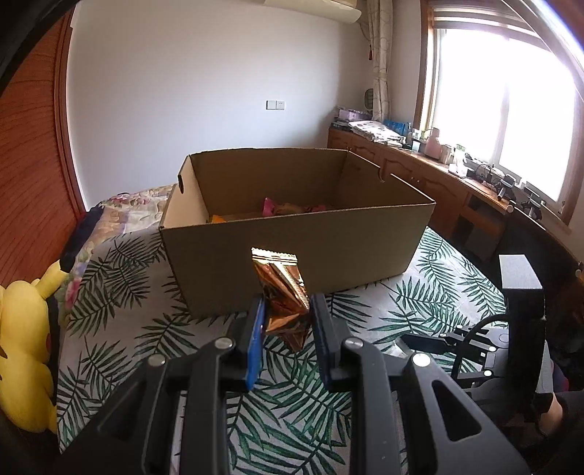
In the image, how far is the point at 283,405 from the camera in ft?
0.524

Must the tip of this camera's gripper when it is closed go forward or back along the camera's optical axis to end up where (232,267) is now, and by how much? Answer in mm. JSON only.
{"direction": "forward", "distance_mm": 63}

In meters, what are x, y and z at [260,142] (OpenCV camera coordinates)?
(-0.280, -0.937, 1.938)

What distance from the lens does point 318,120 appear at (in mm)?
1999

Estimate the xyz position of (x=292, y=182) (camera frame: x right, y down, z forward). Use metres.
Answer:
(0.003, -0.113, 0.414)

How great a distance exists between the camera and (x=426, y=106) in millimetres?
1394

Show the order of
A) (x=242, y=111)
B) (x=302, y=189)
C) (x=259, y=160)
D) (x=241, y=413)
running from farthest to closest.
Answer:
1. (x=242, y=111)
2. (x=302, y=189)
3. (x=259, y=160)
4. (x=241, y=413)

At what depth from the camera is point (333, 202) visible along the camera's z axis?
0.463m

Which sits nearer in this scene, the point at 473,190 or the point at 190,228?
the point at 190,228

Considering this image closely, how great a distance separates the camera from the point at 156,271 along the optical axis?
0.906 feet

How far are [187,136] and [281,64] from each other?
1.050 m

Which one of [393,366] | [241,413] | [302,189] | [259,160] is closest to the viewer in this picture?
[393,366]

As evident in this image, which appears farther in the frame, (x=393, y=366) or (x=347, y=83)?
(x=347, y=83)

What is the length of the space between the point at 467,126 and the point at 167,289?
202.7cm

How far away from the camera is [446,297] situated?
0.272m

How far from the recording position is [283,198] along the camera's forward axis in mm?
428

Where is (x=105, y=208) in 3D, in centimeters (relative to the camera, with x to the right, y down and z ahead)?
(-92.6, -17.3, 83.0)

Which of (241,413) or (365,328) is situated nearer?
(241,413)

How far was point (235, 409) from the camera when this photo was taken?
0.499ft

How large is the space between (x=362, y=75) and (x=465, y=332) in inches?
100.59

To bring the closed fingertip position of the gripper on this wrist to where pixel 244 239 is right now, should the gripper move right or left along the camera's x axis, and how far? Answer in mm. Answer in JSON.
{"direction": "left", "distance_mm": 37}

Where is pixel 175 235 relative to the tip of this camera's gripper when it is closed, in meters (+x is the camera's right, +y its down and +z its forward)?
(-0.089, -0.040, 0.026)

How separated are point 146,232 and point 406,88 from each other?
2182 mm

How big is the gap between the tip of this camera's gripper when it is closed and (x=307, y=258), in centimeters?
9.0

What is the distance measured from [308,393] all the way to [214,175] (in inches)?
13.74

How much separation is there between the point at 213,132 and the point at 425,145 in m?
1.778

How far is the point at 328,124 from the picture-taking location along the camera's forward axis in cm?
206.1
